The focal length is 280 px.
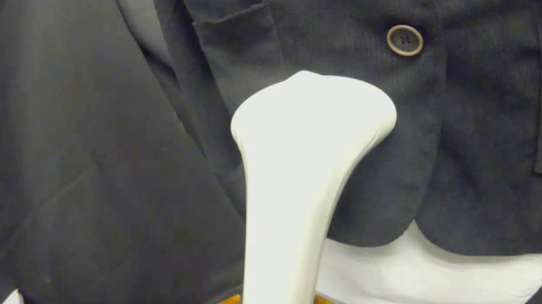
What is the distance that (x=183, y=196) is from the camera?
95.0 cm

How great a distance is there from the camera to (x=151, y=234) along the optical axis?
34.78 inches

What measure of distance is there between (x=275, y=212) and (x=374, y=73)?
109mm

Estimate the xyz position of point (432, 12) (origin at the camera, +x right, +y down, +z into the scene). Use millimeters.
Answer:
(85, -92, 115)

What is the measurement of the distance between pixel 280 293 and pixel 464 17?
0.602 ft

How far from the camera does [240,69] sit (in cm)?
20.6

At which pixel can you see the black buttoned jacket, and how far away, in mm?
(411, 70), 141 mm

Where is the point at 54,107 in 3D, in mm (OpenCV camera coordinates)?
(-601, -171, 604)

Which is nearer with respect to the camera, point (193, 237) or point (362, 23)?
point (362, 23)

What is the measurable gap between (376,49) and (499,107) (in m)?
0.083

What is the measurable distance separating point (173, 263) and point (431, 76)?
1.085 meters

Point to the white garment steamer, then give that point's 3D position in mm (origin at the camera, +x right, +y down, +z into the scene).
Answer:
(293, 217), at (10, 32, 120)

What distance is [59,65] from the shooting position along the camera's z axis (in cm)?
58.1

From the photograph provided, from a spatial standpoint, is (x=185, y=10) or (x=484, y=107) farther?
(x=185, y=10)

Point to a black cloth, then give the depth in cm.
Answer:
(43, 155), 60.4 cm

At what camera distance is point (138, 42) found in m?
0.733

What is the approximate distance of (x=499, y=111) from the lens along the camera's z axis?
0.122 metres

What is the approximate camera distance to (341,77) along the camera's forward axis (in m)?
0.164

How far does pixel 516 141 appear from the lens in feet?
0.391

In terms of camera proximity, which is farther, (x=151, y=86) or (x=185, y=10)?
(x=151, y=86)
